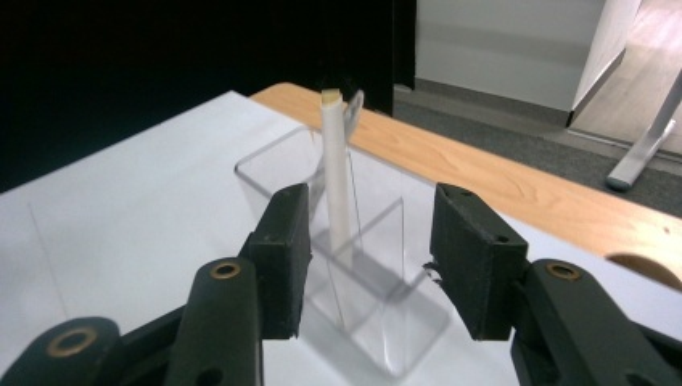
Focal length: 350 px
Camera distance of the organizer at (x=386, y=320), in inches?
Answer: From the lens, the organizer at (x=386, y=320) is about 6.3 in away.
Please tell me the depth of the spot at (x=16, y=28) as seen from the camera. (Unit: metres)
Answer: The z-distance from the camera to the spot at (x=16, y=28) is 0.583 m.
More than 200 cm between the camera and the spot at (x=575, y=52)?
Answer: no
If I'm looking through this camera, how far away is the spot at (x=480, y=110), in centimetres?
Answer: The spot at (x=480, y=110) appears at a camera distance of 164.4 cm.
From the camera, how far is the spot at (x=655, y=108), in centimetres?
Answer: Seen from the camera, the spot at (x=655, y=108) lies at a depth of 144.7 cm.
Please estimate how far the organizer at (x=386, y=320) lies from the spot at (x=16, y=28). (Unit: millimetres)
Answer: The distance from the organizer at (x=386, y=320) to the spot at (x=16, y=28) is 778 mm.
